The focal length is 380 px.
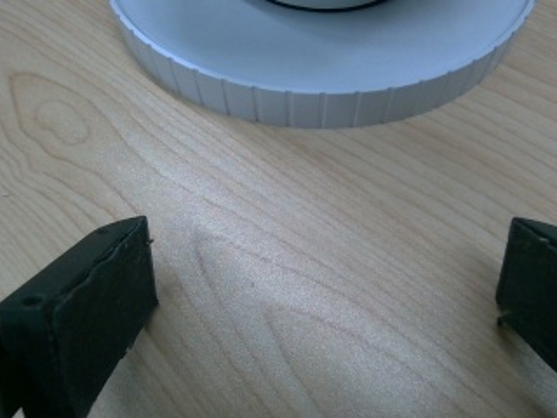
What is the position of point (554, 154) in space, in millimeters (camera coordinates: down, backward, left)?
(-17, -115, -86)

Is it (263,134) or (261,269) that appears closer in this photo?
(261,269)

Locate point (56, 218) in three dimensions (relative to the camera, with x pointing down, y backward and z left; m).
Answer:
(0.003, -0.112, 0.064)

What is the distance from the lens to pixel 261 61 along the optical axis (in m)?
0.12

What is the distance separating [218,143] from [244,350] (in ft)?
0.21

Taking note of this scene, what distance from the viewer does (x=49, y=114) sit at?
0.428 feet

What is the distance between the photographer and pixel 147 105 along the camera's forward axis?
131 mm

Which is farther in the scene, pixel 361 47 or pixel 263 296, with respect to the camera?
pixel 361 47

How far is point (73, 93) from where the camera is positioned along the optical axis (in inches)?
5.30

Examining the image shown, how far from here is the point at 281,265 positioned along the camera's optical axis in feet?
0.33

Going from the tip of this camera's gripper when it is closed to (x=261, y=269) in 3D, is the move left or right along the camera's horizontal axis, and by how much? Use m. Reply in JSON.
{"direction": "left", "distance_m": 0.017}

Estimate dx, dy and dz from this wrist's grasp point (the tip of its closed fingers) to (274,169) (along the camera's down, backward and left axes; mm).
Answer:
(-18, -4, 14)

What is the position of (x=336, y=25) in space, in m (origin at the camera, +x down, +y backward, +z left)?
(-0.062, -0.127, -0.020)

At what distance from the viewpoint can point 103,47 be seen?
0.477 feet

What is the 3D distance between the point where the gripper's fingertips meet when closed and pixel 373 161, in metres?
0.03

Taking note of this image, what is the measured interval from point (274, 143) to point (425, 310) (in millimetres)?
66

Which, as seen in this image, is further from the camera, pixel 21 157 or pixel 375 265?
pixel 21 157

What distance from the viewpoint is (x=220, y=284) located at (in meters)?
0.10

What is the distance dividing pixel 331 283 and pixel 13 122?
0.387 ft

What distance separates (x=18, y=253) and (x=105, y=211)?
0.03 metres

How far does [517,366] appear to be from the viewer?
87 millimetres

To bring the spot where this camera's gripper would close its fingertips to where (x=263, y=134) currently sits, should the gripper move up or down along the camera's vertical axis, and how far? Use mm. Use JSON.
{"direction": "up", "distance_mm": 30}

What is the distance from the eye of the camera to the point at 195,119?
0.13 meters

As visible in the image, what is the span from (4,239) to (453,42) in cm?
14.9
